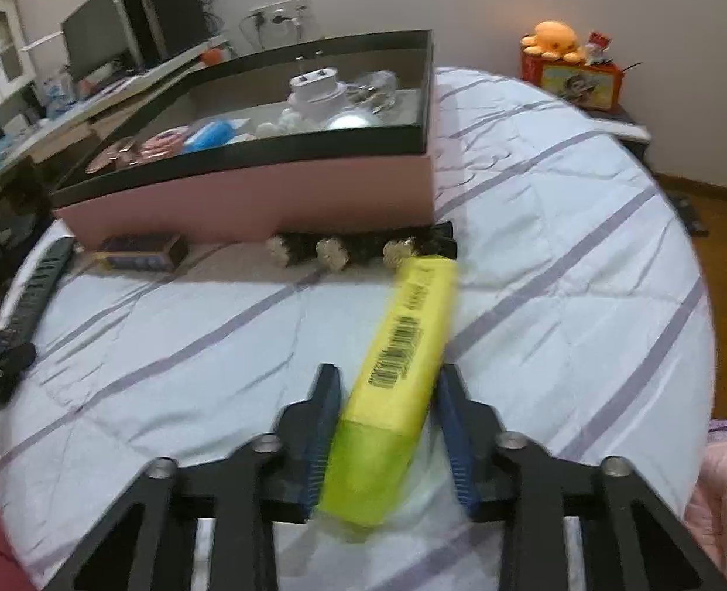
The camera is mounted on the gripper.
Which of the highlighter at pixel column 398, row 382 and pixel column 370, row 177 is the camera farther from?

Pixel column 370, row 177

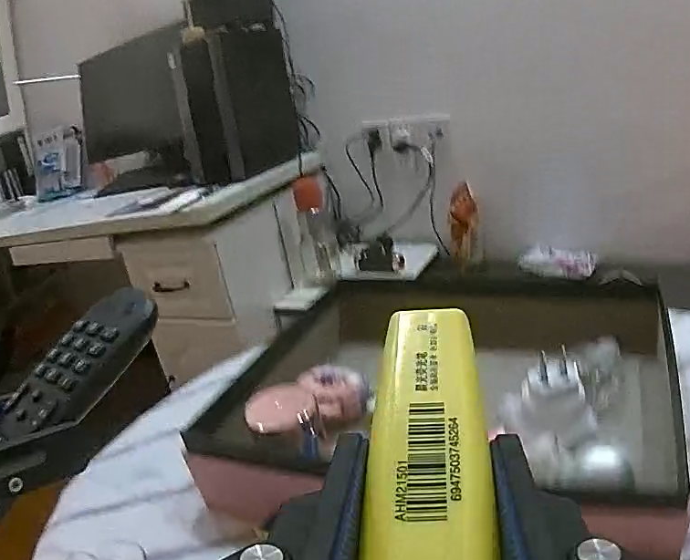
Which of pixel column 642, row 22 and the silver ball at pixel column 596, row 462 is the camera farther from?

Pixel column 642, row 22

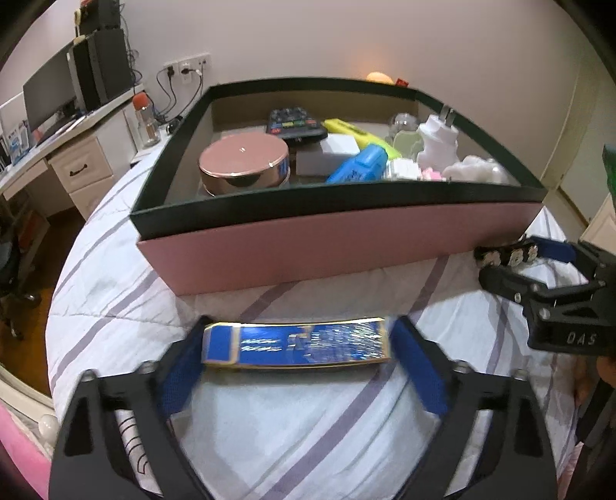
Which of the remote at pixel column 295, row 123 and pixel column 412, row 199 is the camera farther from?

The remote at pixel column 295, row 123

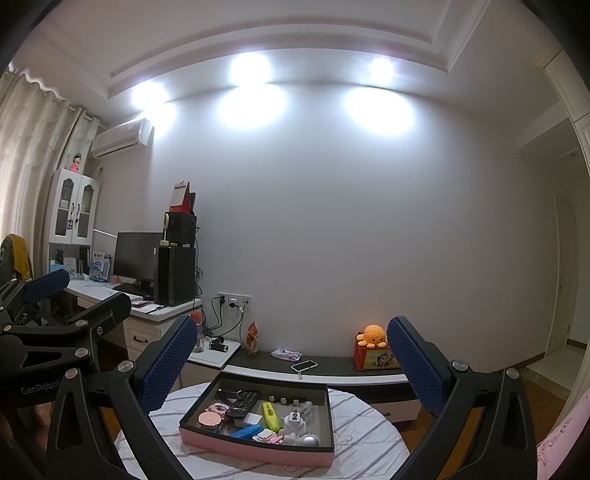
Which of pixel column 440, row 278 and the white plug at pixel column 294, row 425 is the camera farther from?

Pixel column 440, row 278

